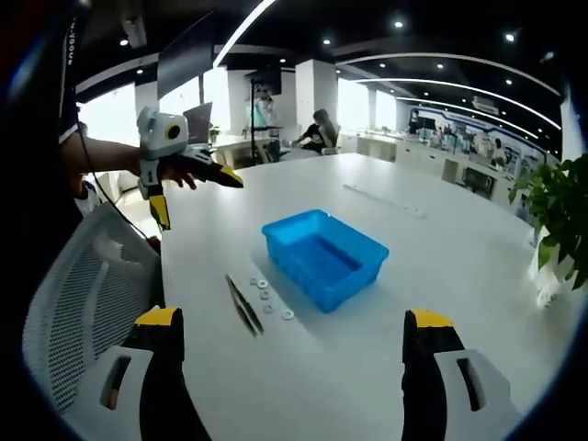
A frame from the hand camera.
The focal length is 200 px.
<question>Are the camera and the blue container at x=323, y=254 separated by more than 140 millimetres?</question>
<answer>yes</answer>
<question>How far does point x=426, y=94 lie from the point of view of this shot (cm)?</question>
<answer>About 364.8 centimetres.</answer>
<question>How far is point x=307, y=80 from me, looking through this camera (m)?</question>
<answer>Around 3.351 metres.</answer>
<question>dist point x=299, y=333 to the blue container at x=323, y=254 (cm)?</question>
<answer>roughly 15.0 centimetres</answer>
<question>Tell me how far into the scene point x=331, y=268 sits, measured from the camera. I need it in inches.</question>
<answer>11.6 inches, roughly.</answer>
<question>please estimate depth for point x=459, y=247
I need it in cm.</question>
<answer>Close to 31.9 centimetres.</answer>
